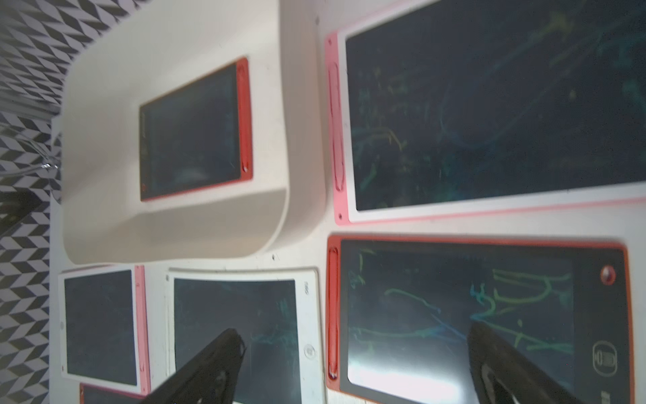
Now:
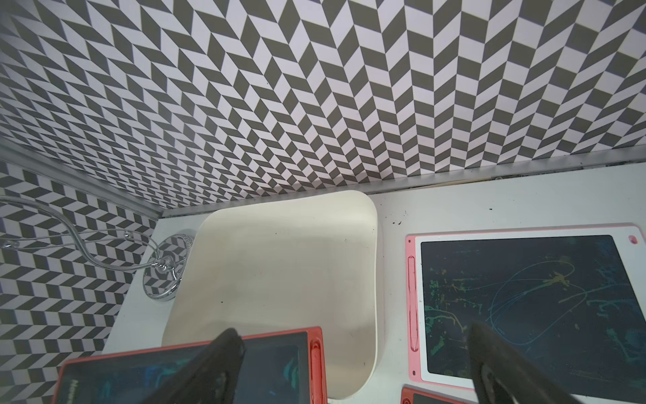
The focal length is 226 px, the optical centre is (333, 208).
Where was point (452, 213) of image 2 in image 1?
out of view
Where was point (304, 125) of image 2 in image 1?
out of view
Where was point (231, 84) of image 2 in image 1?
out of view
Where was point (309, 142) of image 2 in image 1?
out of view
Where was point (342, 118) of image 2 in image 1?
out of view
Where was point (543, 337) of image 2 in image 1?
[516, 125]
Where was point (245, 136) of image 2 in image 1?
out of view
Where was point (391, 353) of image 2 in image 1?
[312, 199]
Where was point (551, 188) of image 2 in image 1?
out of view
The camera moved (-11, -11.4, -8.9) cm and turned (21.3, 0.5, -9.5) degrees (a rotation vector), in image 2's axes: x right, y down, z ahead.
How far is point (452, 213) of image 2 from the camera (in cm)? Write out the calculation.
Same point in image 1: out of view, so can't triangulate
Estimated depth ~ 37.0 cm
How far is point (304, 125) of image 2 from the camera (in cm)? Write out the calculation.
Same point in image 1: out of view, so can't triangulate
Estimated depth ~ 34.2 cm
